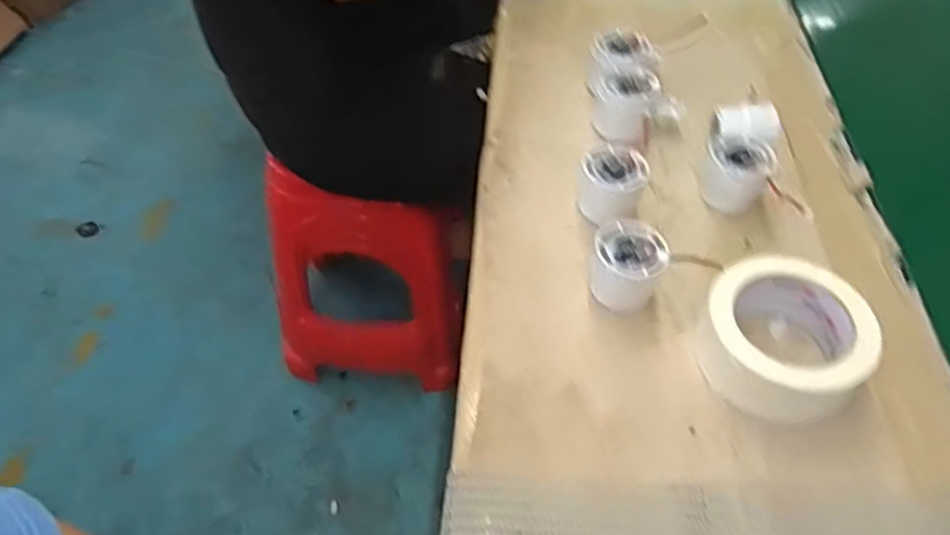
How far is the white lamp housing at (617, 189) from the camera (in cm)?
58.3
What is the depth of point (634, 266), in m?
0.499
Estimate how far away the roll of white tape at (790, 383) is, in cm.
47.9
